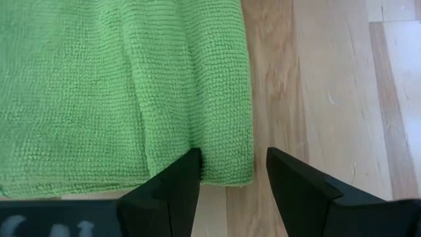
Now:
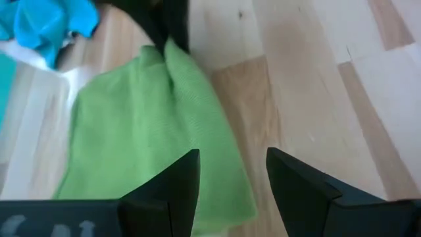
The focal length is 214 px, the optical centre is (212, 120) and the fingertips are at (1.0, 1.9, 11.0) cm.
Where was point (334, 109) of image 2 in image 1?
[357, 73]
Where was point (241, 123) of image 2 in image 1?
[255, 64]
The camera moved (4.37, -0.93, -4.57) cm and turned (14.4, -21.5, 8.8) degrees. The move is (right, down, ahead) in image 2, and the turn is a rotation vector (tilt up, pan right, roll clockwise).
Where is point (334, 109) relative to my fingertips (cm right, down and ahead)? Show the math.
In image 1: (357, 73)
Lens distortion: small
Without the rotation = (357, 73) rotated by (-14.4, 21.5, -8.8) degrees = (501, 82)
Disparity in x = 501 - 334 = 167 px
Pixels from centre = 501 - 212 = 289 px
Depth = (focal length * move right - pixels from centre * move ahead) / disparity = (214 * 4.37 - 289 * (-4.57)) / 167 = (935.18 - (-1320.73)) / 167 = 2255.91 / 167 = 13.5 cm
Right of the camera = (x - centre x) * depth / focal length = (334 - 212) * 13.5 / 214 = 7.7 cm
Down from the camera = (y - centre y) * depth / focal length = (109 - 120) * 13.5 / 214 = -0.7 cm
From the fingertips = (right, down, depth) - fingertips = (7.7, -0.7, 13.5) - (1.0, 1.9, 11.0) = (6.7, -2.6, 2.5) cm
Between the fingers? no
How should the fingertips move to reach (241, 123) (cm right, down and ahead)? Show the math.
In image 1: (255, 64)
Lens distortion: small
Without the rotation = (255, 64) rotated by (-14.4, 21.5, -8.8) degrees = (340, 102)
Disparity in x = 340 - 241 = 99 px
Pixels from centre = 340 - 212 = 128 px
Depth = (focal length * move right - pixels from centre * move ahead) / disparity = (214 * 4.37 - 128 * (-4.57)) / 99 = (935.18 - (-584.96)) / 99 = 1520.14 / 99 = 15.4 cm
Right of the camera = (x - centre x) * depth / focal length = (241 - 212) * 15.4 / 214 = 2.1 cm
Down from the camera = (y - centre y) * depth / focal length = (123 - 120) * 15.4 / 214 = 0.2 cm
From the fingertips = (right, down, depth) - fingertips = (2.1, 0.2, 15.4) - (1.0, 1.9, 11.0) = (1.1, -1.7, 4.4) cm
Between the fingers? no
